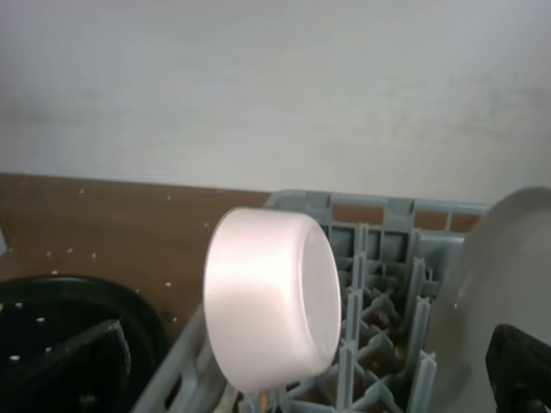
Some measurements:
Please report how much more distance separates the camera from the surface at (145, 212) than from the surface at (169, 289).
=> 0.188 m
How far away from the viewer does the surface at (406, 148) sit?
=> 0.590 m
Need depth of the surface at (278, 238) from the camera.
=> 0.191 m
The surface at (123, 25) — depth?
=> 0.632 m
